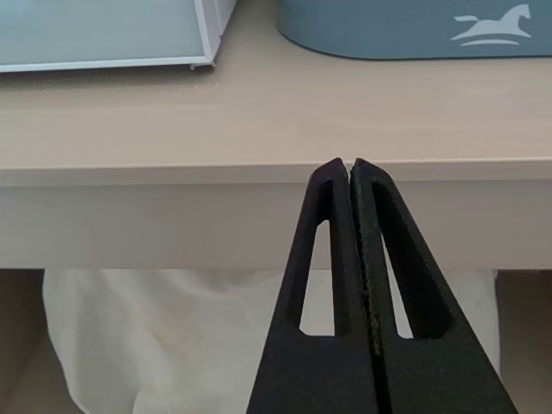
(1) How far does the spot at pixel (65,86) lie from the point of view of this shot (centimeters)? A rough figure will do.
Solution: The camera is 41 cm from the spot at pixel (65,86).
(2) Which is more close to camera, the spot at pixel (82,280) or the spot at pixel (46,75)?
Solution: That's the spot at pixel (46,75).
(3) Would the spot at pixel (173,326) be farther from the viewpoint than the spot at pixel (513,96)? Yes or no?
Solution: Yes
